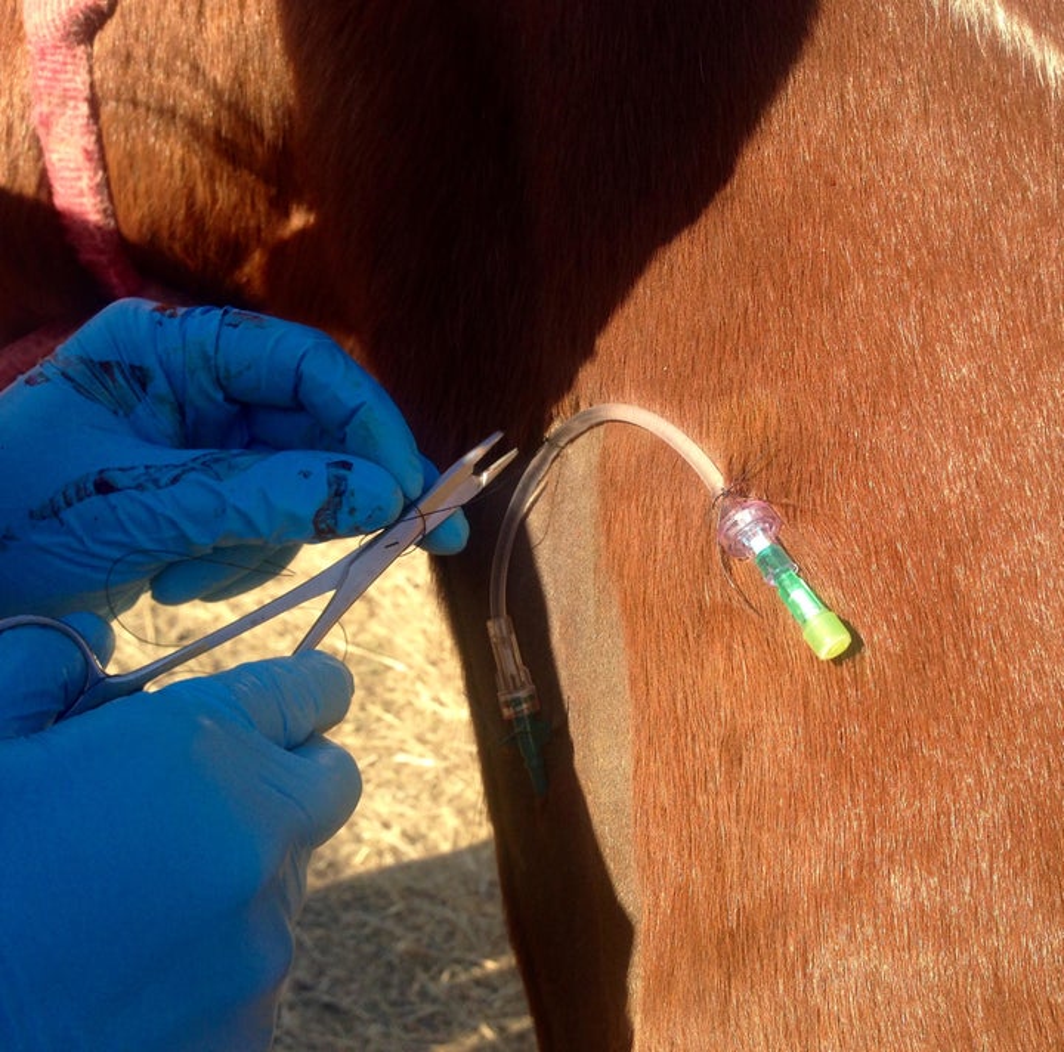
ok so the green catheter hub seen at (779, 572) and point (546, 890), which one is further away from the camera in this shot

Point (546, 890)

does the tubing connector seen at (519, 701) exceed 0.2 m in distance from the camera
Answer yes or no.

Yes

